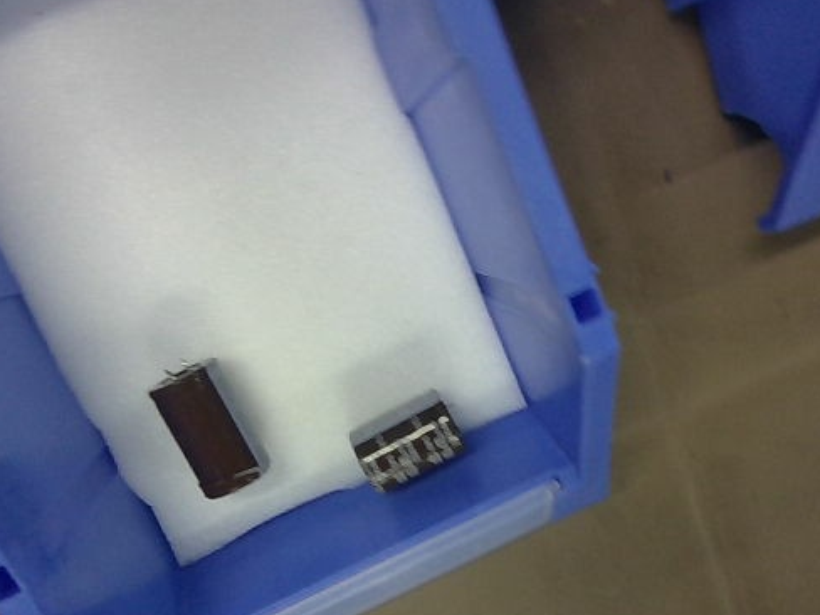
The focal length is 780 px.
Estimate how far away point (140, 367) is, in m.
0.34
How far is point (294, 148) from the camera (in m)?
0.32
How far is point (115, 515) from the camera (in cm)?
31.3
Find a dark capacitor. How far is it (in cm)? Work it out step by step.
Position in the image: (219, 452)
Edge pixels: (178, 373), (237, 490)
Size in pixels = sqrt((237 - 178)**2 + (490 - 373)**2) = 131 px
Real size ~ 5.5 cm
Depth = focal length * real size / size in pixels = 780 * 5.5 / 131 = 32.7 cm
